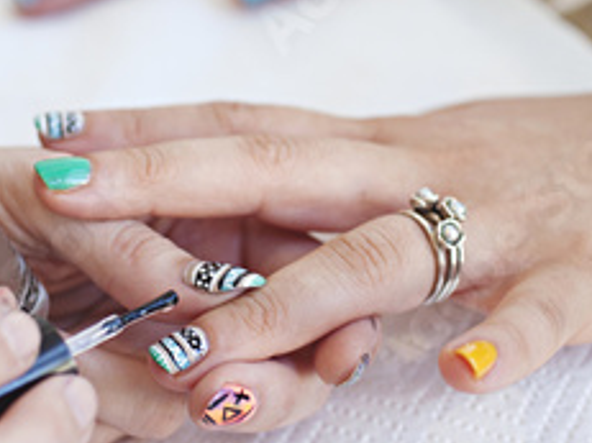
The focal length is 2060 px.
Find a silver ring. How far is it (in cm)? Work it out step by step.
Location: (442, 239)
Edge pixels: (431, 190), (449, 295)
Apparent size = √((449 − 431)² + (295 − 190)²) = 107 px
True size ≈ 2.2 cm
Depth = focal length × true size ÷ apparent size = 2060 × 2.2 ÷ 107 = 42.4 cm
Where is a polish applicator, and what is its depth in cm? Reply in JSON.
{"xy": [42, 367], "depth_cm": 36.9}
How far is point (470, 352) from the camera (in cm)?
40.9
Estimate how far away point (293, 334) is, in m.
0.41
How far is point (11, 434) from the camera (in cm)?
35.9
